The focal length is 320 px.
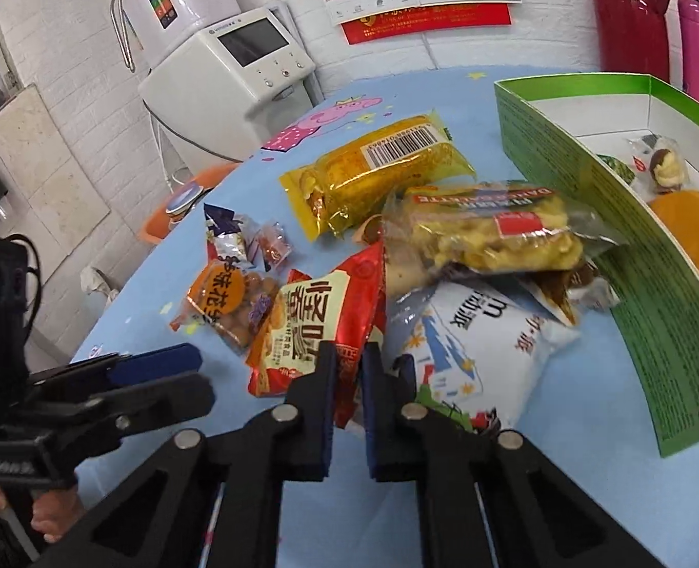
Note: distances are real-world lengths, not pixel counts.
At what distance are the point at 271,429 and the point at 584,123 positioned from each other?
0.35 metres

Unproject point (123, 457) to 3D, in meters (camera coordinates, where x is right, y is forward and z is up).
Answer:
(-0.174, 0.170, -0.137)

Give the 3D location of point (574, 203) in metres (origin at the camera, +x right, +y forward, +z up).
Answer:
(0.110, 0.122, 0.038)

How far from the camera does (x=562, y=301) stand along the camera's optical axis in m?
0.12

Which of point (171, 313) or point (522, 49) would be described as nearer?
point (171, 313)

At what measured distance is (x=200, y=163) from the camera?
2.619 feet

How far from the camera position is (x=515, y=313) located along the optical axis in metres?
0.12

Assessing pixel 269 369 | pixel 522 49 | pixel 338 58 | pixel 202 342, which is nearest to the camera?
pixel 269 369

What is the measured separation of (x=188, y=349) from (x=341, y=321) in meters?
0.10

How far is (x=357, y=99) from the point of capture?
1.687 ft

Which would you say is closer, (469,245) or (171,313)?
(469,245)

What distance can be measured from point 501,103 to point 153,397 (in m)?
0.30

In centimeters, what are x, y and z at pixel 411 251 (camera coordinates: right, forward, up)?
(2.8, 14.2, 1.5)

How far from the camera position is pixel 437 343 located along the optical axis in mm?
124

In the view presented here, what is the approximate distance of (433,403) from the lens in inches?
4.38

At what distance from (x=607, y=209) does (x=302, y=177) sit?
215 millimetres

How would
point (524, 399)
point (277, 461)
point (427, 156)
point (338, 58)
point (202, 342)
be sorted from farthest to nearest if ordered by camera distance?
point (338, 58)
point (202, 342)
point (427, 156)
point (524, 399)
point (277, 461)

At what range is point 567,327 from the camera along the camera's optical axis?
0.384ft

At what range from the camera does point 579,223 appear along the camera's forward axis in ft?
0.36

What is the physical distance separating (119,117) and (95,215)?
0.31 metres

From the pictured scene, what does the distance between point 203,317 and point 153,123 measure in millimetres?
951

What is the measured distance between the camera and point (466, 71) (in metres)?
0.47

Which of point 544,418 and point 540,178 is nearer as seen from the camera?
point 544,418
